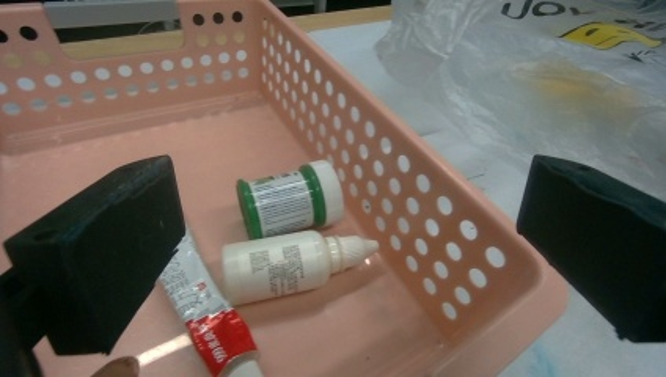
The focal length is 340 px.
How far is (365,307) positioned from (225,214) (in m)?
0.104

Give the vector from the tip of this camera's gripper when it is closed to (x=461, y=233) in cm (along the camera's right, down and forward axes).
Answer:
(5.1, 2.4, 4.1)

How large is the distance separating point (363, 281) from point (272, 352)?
0.204ft

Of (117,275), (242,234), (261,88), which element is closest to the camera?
(117,275)

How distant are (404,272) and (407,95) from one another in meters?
0.210

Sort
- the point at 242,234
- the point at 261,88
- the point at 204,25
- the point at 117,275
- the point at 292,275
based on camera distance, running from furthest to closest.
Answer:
the point at 261,88 → the point at 204,25 → the point at 242,234 → the point at 292,275 → the point at 117,275

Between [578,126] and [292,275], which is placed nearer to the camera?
[292,275]

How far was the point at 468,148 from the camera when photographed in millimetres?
295

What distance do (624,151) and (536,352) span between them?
0.223 m

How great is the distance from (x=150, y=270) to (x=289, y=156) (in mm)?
198

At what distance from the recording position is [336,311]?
0.599ft

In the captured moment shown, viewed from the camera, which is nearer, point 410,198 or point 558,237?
point 558,237

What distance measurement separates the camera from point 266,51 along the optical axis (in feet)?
0.913

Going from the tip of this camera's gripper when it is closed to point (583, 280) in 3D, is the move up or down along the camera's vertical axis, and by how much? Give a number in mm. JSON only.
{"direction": "down", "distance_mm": 23}

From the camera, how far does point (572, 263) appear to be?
0.071 metres

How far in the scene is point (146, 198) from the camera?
0.228 ft

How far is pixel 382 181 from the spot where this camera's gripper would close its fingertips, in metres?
0.083

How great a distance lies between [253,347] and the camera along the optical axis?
15.1 centimetres

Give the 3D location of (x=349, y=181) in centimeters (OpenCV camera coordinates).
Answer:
(1.0, -0.5, 21.8)

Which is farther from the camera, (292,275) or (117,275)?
(292,275)

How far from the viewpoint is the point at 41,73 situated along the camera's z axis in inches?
9.06

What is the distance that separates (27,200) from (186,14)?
0.163 metres

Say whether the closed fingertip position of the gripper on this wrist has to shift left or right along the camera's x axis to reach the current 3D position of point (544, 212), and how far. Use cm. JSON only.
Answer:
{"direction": "right", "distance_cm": 4.3}

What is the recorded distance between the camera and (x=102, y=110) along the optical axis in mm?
260

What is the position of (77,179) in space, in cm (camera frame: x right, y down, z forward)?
(-17.0, -0.6, 22.5)

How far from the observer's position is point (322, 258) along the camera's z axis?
173 mm

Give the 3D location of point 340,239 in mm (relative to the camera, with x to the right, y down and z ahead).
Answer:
(4, 27, 185)
